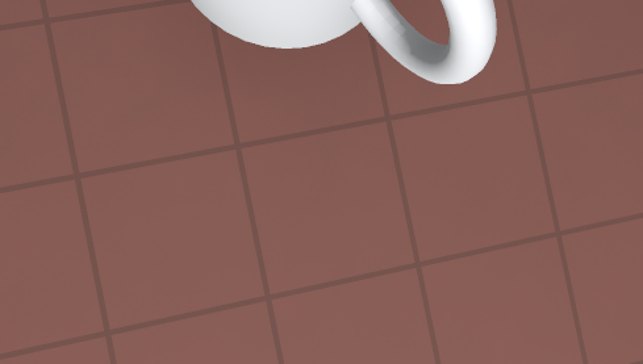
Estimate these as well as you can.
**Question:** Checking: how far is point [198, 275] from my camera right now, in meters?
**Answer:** About 0.221 meters from the camera.

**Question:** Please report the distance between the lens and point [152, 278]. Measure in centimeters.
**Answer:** 22.0 centimeters from the camera.

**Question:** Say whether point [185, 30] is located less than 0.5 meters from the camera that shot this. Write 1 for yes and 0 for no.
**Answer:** 1

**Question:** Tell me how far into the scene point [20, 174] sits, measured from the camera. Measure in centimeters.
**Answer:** I'd estimate 22.1 centimeters.

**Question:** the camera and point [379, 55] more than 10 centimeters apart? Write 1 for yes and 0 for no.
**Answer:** 1

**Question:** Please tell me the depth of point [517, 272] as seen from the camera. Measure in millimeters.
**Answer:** Point [517, 272] sits about 222 millimeters away.

